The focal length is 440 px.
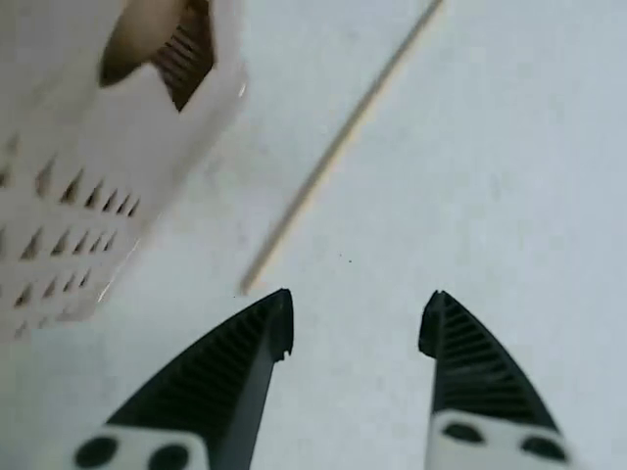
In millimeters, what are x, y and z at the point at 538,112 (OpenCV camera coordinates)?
(120, -61, 234)

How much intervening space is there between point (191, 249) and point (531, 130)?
185 mm

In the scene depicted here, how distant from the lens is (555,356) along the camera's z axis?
0.237m

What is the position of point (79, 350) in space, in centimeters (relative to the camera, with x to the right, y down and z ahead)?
(-10.6, 5.6, 20.7)

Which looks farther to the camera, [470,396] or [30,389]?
[30,389]

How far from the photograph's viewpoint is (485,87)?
230 mm

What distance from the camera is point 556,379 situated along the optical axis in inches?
9.33

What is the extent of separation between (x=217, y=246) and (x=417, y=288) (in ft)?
0.340

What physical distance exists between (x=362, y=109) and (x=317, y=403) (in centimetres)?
15.0

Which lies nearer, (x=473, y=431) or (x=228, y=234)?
(x=473, y=431)

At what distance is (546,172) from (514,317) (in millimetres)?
78

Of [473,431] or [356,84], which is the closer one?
[473,431]

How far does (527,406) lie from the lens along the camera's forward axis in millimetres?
83

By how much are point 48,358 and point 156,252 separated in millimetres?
68

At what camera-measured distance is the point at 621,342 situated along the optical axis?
0.240 m

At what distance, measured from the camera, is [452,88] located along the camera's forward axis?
0.228 meters

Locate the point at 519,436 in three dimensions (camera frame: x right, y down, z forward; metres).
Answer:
(0.036, 0.036, 0.077)

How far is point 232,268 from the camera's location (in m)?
0.218

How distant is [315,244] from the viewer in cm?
22.2

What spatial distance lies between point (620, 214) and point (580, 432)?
0.119 meters

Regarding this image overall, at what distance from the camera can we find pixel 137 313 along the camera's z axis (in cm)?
21.3
